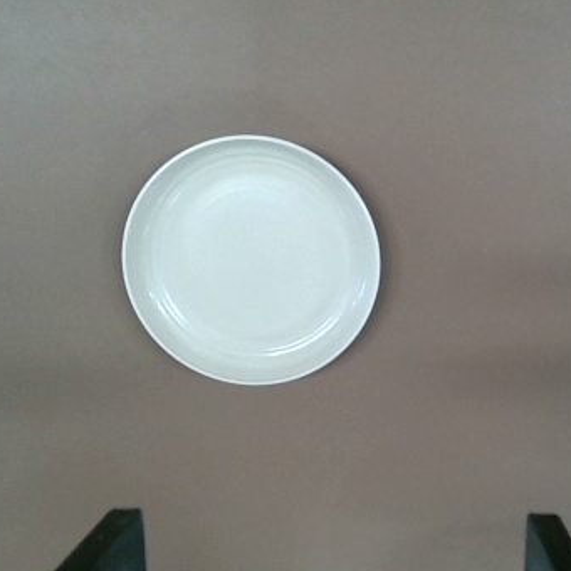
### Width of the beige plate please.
0.200 metres

